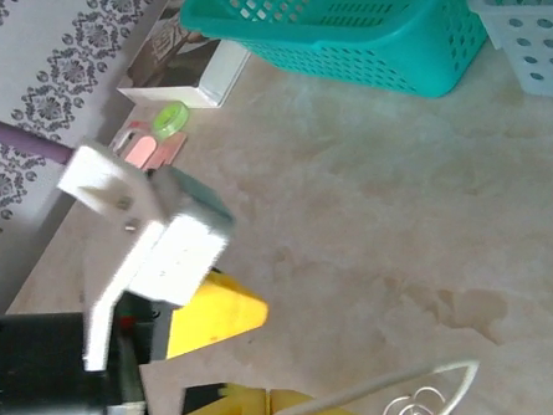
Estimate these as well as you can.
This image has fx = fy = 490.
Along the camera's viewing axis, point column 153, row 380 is 15.5 in out.
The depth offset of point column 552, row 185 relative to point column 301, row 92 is -6.8 in.
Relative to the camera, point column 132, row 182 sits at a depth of 6.6 in.
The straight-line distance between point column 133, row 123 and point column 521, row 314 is 20.0 in.
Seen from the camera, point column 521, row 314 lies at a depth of 10.2 in.
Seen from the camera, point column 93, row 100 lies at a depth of 26.9 in.
